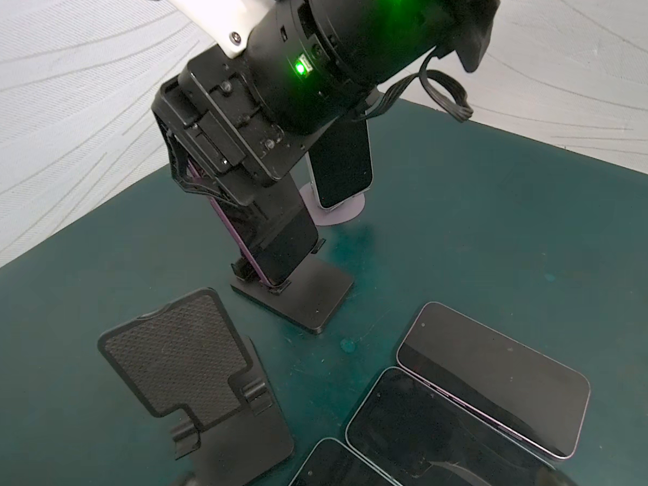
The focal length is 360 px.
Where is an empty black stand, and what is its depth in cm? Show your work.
Pixel: (192, 380)
Opposite edges: (151, 312), (264, 473)
Apparent size = sqrt((264 - 151)**2 + (473 - 312)**2) = 197 px
Physical size ~ 13.6 cm
Depth = focal length * physical size / apparent size = 360 * 13.6 / 197 = 24.9 cm
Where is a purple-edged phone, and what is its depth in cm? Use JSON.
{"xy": [286, 245], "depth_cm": 31.8}
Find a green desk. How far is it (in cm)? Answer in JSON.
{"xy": [642, 312], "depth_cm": 33.1}
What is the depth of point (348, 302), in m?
0.36
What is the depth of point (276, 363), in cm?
32.2
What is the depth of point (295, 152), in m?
0.21
